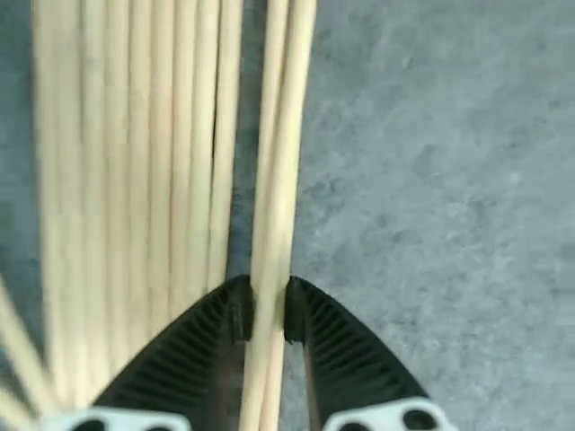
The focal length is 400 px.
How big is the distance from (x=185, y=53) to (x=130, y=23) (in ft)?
0.048

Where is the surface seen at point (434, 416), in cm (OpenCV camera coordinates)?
(2.5, 3.6, 7.4)

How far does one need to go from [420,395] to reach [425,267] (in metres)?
0.052

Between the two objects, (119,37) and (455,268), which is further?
(455,268)

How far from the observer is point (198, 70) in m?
0.107

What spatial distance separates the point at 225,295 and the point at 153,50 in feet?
0.218

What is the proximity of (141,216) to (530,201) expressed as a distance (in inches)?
4.59

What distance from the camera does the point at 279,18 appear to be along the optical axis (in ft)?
0.354

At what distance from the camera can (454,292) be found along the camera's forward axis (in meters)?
0.130

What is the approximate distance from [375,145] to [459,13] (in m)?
0.044

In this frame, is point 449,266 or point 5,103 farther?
point 449,266

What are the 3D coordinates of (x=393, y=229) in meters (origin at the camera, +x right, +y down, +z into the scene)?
(0.029, 0.004, 0.124)

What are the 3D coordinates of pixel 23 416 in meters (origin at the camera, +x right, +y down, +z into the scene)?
(-0.076, 0.056, 0.112)

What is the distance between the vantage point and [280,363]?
0.390ft

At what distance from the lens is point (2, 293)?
0.368 feet

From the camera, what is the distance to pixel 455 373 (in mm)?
134

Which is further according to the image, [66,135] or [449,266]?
[449,266]

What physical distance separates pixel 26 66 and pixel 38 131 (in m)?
0.017

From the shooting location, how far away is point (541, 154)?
0.126m

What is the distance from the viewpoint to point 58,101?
0.341 ft

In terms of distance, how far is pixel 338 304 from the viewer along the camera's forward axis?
109 mm
